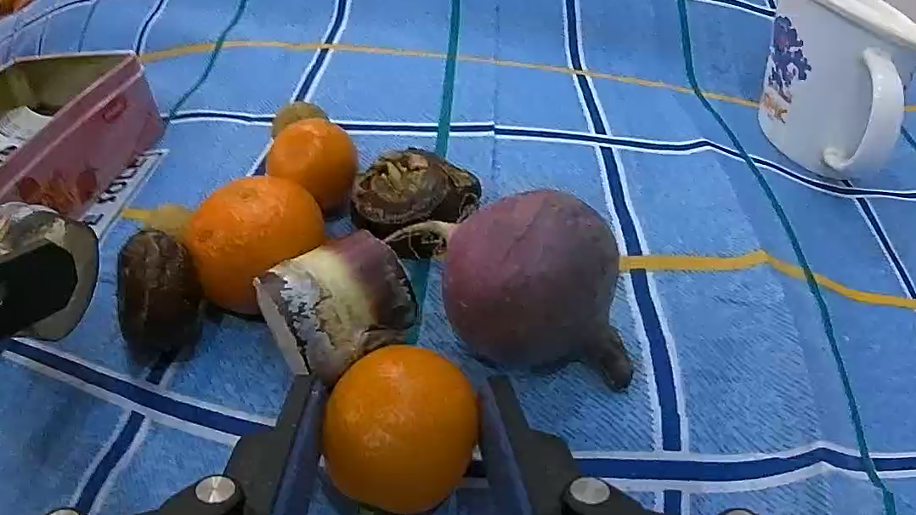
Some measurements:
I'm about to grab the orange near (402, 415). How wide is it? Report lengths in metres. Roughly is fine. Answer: 0.03
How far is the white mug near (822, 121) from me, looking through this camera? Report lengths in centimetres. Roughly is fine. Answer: 19
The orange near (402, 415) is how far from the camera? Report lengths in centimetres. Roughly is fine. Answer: 11
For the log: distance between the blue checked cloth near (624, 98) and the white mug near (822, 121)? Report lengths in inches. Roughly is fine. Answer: 4
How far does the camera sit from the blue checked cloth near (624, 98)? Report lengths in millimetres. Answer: 256
